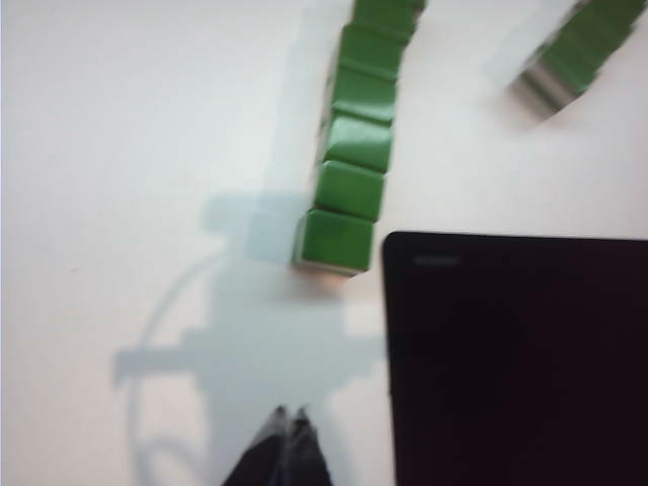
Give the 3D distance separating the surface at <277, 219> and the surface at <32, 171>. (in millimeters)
155
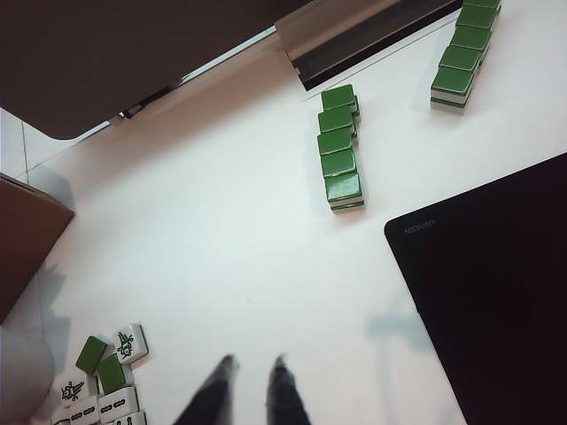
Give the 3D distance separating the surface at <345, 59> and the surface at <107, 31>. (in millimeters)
346
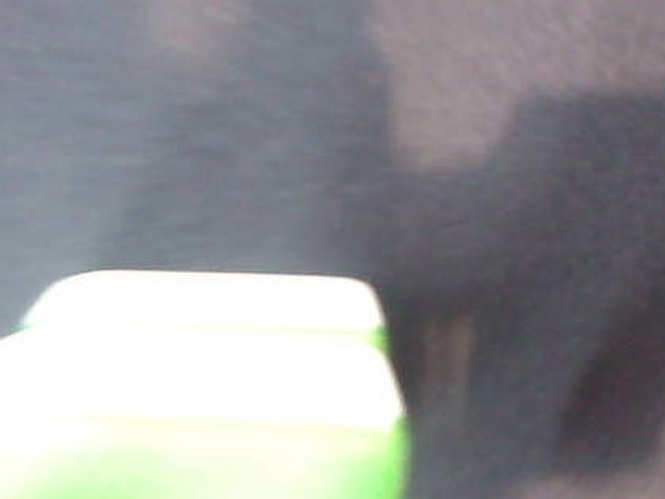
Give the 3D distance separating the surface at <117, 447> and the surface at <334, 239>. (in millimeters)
49
